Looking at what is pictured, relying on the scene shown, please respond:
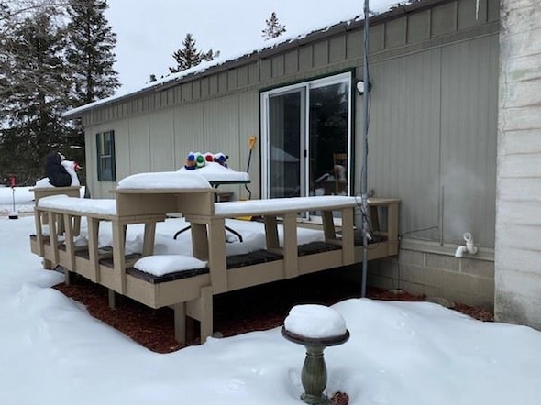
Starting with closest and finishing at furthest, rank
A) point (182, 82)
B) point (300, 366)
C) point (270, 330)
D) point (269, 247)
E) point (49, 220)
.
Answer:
point (300, 366) → point (270, 330) → point (269, 247) → point (49, 220) → point (182, 82)

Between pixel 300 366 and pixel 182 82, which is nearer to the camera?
pixel 300 366

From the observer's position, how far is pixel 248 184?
6026mm

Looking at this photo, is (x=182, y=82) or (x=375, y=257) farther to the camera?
(x=182, y=82)

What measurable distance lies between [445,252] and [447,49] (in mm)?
1785

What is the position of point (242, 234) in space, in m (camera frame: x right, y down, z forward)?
(-0.29, 0.33, 4.54)

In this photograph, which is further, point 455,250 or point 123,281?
point 455,250

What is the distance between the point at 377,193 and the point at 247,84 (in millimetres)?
2482

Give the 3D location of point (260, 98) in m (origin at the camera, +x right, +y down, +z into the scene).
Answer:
(-0.12, -1.35, 5.63)

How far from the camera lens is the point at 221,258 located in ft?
9.90

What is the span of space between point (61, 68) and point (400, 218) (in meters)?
11.8

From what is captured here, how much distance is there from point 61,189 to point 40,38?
6663 millimetres

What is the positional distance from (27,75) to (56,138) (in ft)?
39.8

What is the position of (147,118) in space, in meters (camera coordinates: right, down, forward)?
(-2.31, -1.57, 8.18)

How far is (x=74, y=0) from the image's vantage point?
1013cm

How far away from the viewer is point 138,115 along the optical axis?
839 centimetres

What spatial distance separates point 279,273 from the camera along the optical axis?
343cm

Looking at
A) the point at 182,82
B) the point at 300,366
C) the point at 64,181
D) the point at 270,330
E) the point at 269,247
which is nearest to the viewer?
the point at 300,366

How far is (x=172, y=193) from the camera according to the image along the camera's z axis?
3.12 metres

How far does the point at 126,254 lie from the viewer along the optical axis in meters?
3.79

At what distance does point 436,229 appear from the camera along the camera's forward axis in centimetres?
392

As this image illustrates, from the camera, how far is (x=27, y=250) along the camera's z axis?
22.3ft

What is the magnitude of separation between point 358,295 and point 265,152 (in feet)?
7.32
